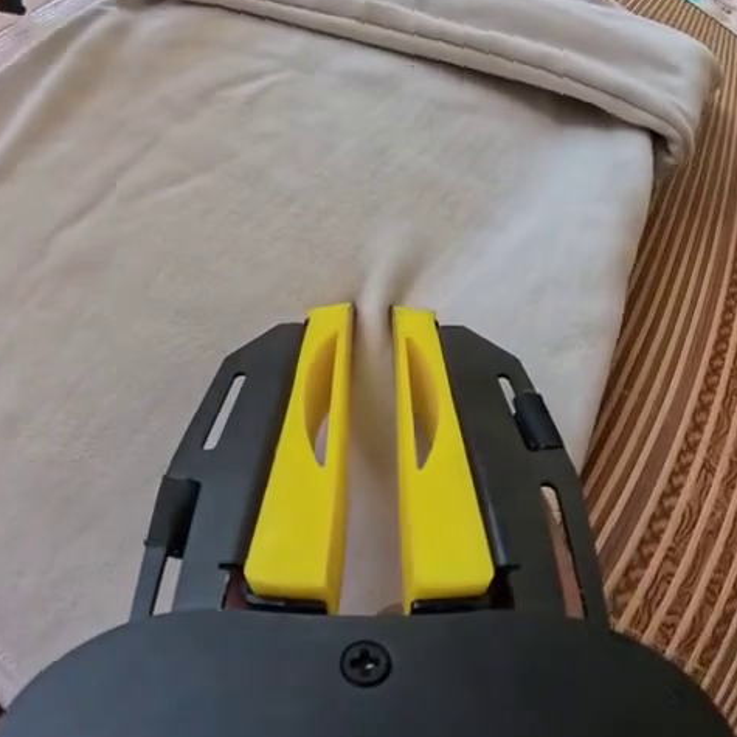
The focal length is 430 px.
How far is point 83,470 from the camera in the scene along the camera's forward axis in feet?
0.522

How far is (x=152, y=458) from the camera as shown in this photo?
164 mm

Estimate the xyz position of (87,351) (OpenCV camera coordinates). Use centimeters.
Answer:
(-13.0, -0.6, 17.6)

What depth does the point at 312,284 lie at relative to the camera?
0.196 metres

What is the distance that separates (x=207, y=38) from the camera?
0.266 metres

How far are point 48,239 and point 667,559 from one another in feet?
1.179

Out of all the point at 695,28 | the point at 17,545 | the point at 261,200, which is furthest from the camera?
the point at 695,28

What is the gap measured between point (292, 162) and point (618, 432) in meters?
0.223

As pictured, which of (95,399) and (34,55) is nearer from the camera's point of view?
(95,399)

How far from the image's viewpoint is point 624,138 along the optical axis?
231 millimetres

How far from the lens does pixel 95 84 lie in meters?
0.243

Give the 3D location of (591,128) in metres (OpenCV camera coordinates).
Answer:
(0.151, -0.158, 0.240)

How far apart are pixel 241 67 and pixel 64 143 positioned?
0.133m

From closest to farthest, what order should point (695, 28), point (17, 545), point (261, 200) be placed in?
point (17, 545), point (261, 200), point (695, 28)

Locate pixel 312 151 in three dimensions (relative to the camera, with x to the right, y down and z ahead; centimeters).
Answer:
(-3.2, -12.2, 22.5)

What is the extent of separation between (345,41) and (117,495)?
328 millimetres

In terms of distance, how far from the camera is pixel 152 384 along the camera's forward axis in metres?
0.175

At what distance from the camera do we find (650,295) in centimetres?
22.3

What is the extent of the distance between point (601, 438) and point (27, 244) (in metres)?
0.321

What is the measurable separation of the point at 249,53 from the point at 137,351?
23.6 cm

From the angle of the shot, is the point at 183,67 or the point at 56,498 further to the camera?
the point at 183,67

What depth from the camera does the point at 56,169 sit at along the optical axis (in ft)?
0.692

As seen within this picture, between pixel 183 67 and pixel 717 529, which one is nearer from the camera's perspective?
pixel 717 529
